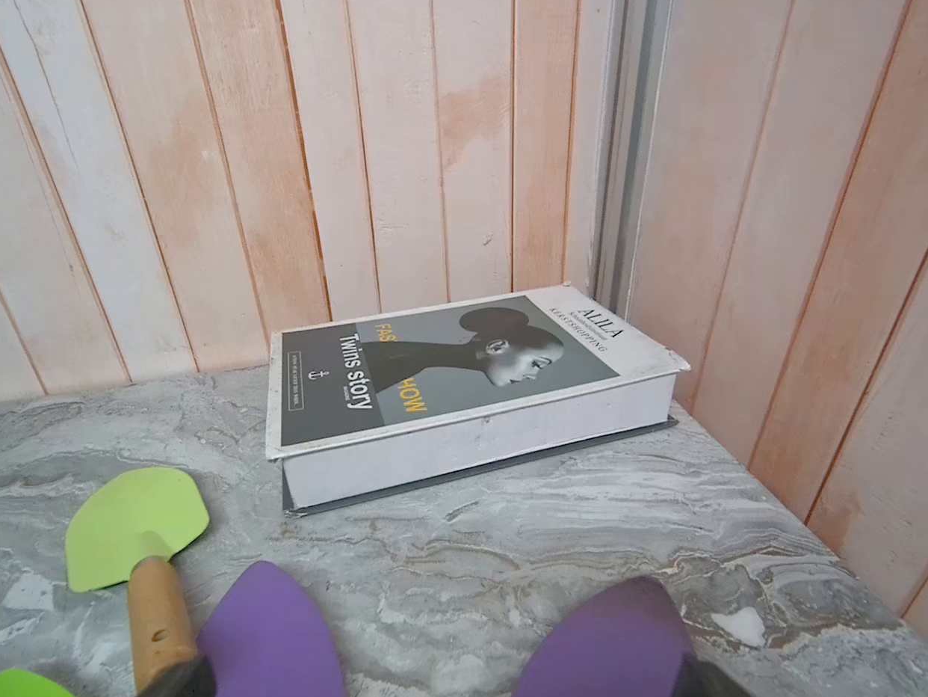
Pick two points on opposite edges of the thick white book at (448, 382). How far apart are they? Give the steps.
Physical span ≈ 27.3 cm
Edges: (267, 427), (644, 335)
Apparent span = √((644 - 267)² + (427 - 335)²) = 388 px
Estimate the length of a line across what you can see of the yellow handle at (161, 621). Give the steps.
Physical span ≈ 2.6 cm
Edges: (130, 626), (189, 617)
Apparent span = √((189 - 130)² + (626 - 617)²) = 60 px
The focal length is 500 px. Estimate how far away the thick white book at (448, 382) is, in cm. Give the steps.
Depth = focal length · physical span / apparent span = 500 · 27.3 / 388 = 35.2 cm
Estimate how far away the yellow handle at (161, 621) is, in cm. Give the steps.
Depth = focal length · physical span / apparent span = 500 · 2.6 / 60 = 21.7 cm
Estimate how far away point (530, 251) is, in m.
0.50
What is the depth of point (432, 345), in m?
0.39
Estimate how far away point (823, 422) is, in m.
0.32
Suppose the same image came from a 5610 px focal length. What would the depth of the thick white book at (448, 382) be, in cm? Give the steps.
Depth = focal length · physical span / apparent span = 5610 · 27.3 / 388 = 394.7 cm
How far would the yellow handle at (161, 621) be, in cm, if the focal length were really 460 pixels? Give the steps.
Depth = focal length · physical span / apparent span = 460 · 2.6 / 60 = 19.9 cm
